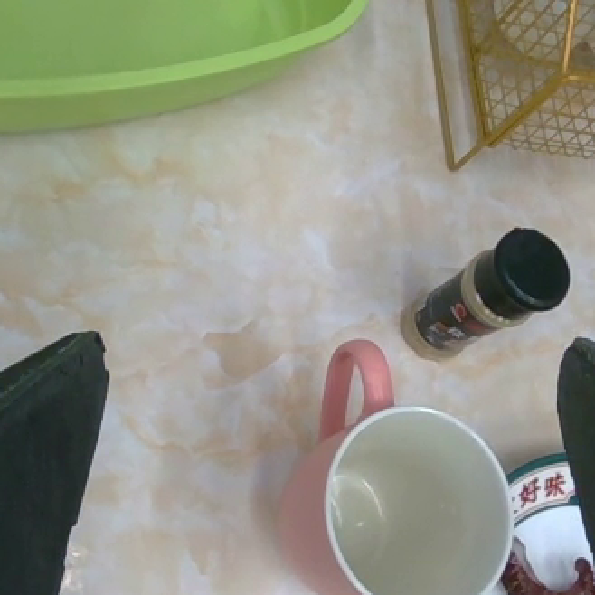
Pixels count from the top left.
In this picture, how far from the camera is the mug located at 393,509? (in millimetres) 381 millimetres
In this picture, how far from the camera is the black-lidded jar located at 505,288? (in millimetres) 360 millimetres
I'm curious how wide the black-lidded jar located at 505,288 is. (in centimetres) 3.5 centimetres
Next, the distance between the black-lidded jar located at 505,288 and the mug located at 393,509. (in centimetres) 12.1 centimetres
